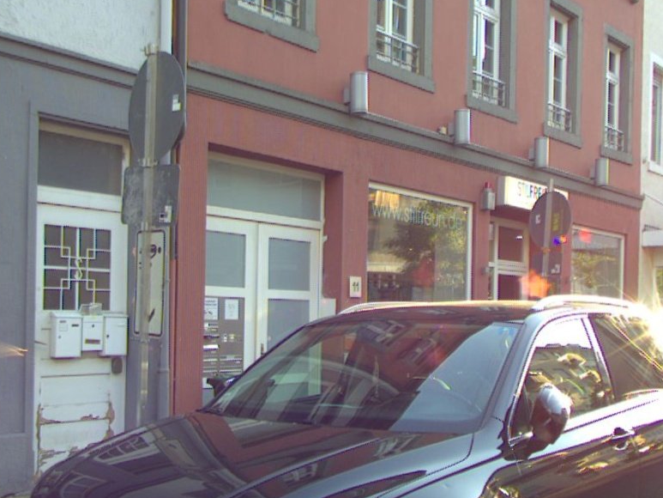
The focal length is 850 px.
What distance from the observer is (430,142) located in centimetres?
1132

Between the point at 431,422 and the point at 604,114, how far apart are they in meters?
12.2

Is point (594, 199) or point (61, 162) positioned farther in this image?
point (594, 199)

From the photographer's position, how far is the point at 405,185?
11.0m

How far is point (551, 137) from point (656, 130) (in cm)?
569

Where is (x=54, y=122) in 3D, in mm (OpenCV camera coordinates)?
(-2363, -1041, 7088)

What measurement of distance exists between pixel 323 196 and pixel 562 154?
5798 millimetres

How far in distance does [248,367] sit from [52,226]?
338cm

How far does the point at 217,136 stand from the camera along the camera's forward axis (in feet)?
27.3

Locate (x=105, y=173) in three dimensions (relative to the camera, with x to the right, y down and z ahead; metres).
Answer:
(-2.21, -0.71, 8.12)

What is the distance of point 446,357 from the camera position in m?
5.60

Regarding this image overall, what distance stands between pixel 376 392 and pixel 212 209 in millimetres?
4836

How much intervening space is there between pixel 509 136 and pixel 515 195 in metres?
0.88

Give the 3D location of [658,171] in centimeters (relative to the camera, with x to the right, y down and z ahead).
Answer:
(624, -141, 1786)

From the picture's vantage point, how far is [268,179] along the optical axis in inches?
369

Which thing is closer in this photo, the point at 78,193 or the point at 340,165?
the point at 78,193

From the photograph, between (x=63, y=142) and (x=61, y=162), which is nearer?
(x=63, y=142)

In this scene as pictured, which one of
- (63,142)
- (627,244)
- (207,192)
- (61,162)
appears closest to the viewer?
(63,142)

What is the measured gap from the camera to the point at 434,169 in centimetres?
1147

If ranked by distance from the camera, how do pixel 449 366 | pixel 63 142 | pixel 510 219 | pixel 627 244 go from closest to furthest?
1. pixel 449 366
2. pixel 63 142
3. pixel 510 219
4. pixel 627 244

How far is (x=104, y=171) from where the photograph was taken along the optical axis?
320 inches

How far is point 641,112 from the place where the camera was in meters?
17.2

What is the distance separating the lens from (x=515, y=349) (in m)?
3.57
